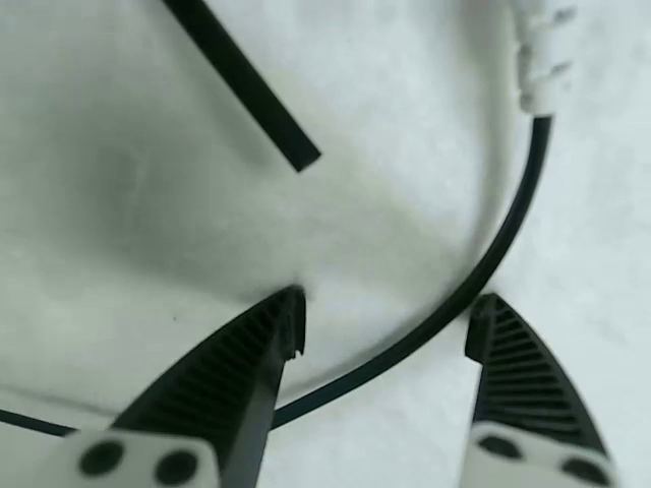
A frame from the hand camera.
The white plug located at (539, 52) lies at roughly 7 centimeters from the camera.
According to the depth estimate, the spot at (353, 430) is 15 centimeters from the camera.
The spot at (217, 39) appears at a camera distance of 8 centimeters.
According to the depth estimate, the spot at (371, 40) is 8 centimeters from the camera.
